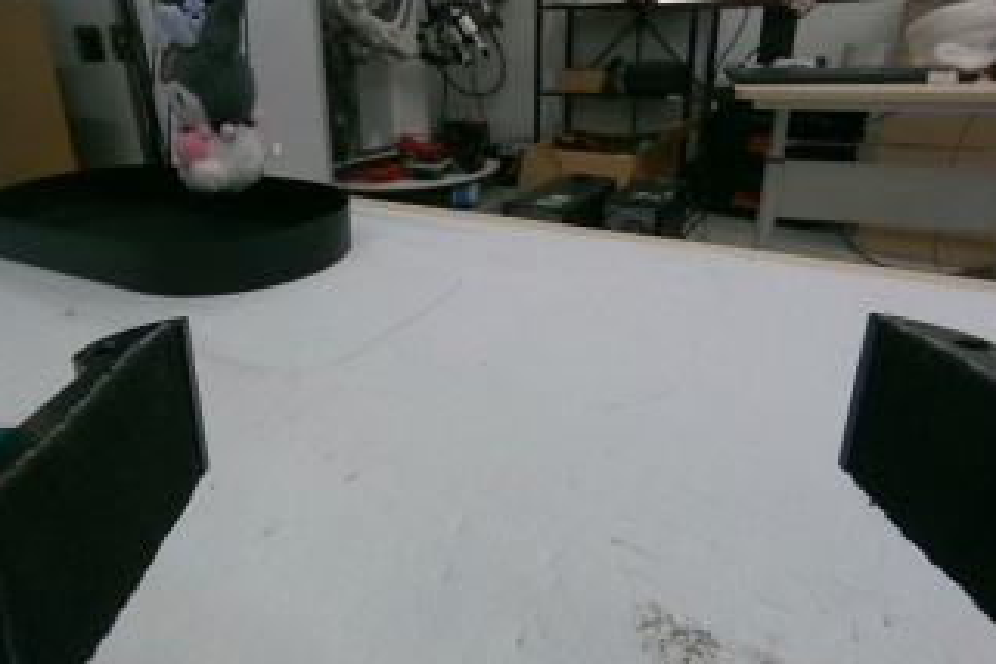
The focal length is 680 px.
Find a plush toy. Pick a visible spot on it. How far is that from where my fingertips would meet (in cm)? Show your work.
Where the fingertips would meet: at (503, 354), depth ≈ 11.2 cm
Plush toy: at (206, 76), depth ≈ 43.4 cm
Forward = object depth − fingertip depth = 43.4 − 11.2 = 32.2 cm
Right of the fingertips ≈ -16.6 cm
Down from the fingertips ≈ -16.1 cm
Distance = √(forward² + right² + down²) = √(32.2² + (-16.6)² + (-16.1)²) = 39.6 cm
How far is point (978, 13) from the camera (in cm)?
134.6
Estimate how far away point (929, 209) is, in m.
1.591
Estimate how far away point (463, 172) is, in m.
3.065
